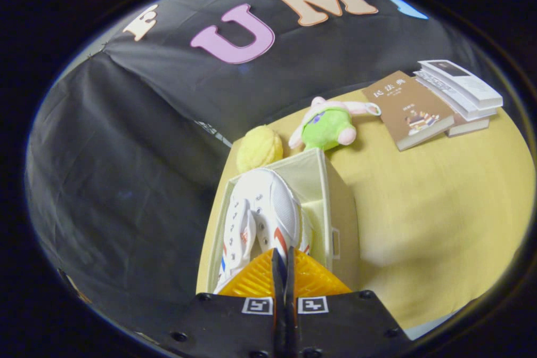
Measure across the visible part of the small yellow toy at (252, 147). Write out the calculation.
Real size ≈ 13.6 cm
Edges: (237, 153), (280, 139)
Size in the image = sqrt((280 - 237)^2 + (153 - 139)^2) = 45 px
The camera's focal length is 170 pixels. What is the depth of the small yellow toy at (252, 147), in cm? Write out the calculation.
Distance from the camera = focal length * real size / size in the image = 170 * 13.6 / 45 = 51.4 cm
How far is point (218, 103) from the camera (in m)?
0.722
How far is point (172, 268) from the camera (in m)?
0.502
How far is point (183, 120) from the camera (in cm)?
75.2
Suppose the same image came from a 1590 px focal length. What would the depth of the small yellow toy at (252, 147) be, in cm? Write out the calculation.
Distance from the camera = focal length * real size / size in the image = 1590 * 13.6 / 45 = 480.5 cm
